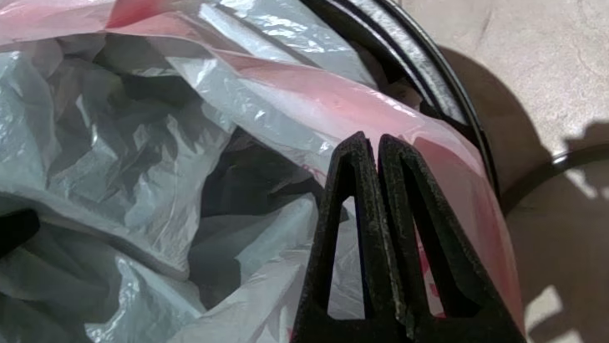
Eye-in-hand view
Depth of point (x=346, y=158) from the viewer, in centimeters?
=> 11.6 centimeters, roughly.
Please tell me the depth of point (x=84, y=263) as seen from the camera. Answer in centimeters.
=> Somewhere near 25.8 centimeters.
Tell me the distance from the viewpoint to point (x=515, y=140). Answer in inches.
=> Maybe 16.7 inches.
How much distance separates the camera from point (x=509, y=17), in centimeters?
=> Estimated at 42.0 centimeters.
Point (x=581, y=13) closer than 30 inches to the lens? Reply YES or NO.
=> YES
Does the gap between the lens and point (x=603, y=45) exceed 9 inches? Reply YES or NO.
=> YES
